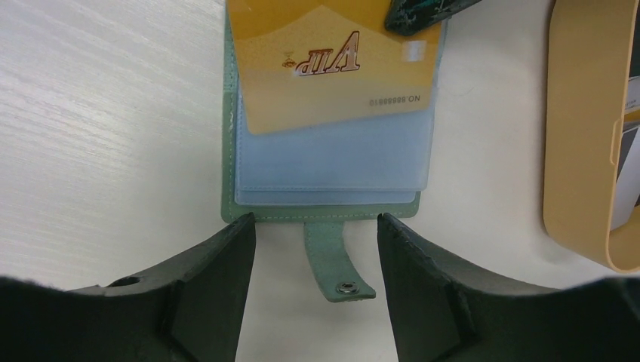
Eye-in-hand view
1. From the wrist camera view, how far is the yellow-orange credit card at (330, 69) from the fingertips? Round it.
Around 0.07 m to the yellow-orange credit card at (330, 69).
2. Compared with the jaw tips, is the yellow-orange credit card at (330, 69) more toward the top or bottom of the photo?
The yellow-orange credit card at (330, 69) is nearer the top of the photo than the jaw tips.
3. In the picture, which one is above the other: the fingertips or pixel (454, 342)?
The fingertips appear above pixel (454, 342) in the picture.
